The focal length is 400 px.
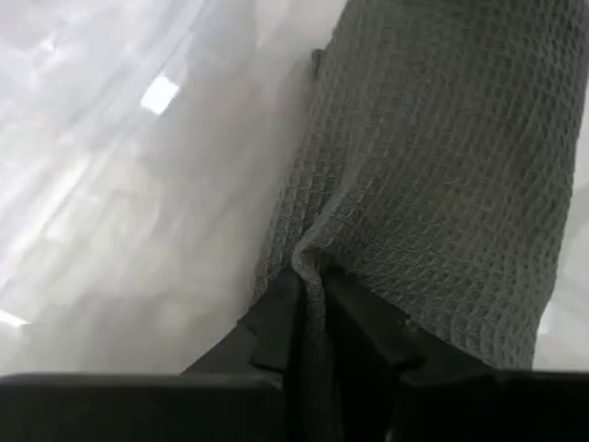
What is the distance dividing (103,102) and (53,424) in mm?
104

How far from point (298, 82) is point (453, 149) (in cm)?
6.1

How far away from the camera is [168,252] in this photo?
11.3 cm

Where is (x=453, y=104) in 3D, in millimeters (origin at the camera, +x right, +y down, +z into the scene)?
(54, -39, 138)

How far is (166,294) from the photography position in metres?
0.111

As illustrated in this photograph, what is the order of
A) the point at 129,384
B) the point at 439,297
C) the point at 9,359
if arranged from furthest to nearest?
1. the point at 439,297
2. the point at 9,359
3. the point at 129,384

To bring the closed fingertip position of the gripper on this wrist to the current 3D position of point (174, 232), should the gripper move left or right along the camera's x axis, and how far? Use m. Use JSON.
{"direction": "left", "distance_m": 0.038}

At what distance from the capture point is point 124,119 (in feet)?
0.386

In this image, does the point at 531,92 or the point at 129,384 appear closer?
the point at 129,384

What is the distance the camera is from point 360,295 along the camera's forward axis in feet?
0.286

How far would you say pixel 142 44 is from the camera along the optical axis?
127 millimetres

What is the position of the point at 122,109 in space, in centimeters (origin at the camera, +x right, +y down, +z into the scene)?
(-5.3, -3.4, 11.8)

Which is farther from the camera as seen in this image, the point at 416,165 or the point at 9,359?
the point at 416,165

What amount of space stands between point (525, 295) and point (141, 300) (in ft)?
0.403

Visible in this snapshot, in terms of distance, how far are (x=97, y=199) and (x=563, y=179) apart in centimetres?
15.3

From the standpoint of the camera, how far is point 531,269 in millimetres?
140

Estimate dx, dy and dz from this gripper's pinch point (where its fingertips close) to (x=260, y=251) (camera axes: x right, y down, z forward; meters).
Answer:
(-0.014, -0.011, 0.017)

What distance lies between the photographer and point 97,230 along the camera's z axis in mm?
106

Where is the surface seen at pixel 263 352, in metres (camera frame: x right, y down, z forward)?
(-0.005, 0.021, 0.062)

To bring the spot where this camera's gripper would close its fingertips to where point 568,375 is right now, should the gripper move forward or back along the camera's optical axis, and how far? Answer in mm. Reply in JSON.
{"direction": "back", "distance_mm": 73}

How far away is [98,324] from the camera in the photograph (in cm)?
10.2

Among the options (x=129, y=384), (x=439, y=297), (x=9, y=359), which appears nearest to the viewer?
(x=129, y=384)

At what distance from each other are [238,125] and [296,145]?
0.87 inches

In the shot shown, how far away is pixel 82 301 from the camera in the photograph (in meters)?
0.101

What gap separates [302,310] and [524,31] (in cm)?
12.4

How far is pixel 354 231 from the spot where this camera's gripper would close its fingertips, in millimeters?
25
